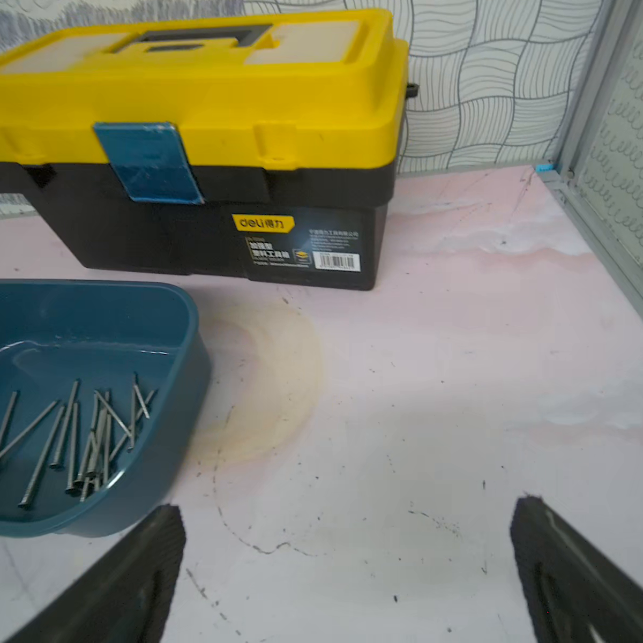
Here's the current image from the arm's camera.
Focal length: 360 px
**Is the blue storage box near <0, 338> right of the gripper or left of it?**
left

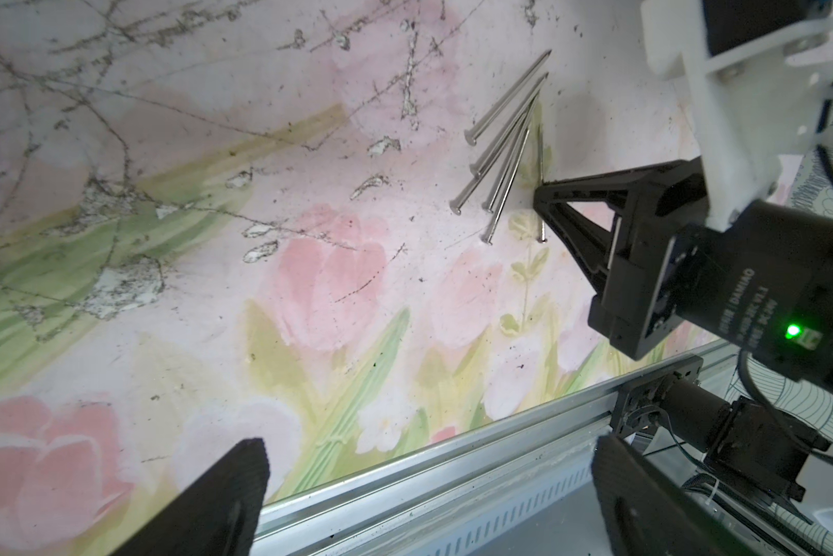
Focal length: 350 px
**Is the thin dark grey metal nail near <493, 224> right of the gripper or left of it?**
right

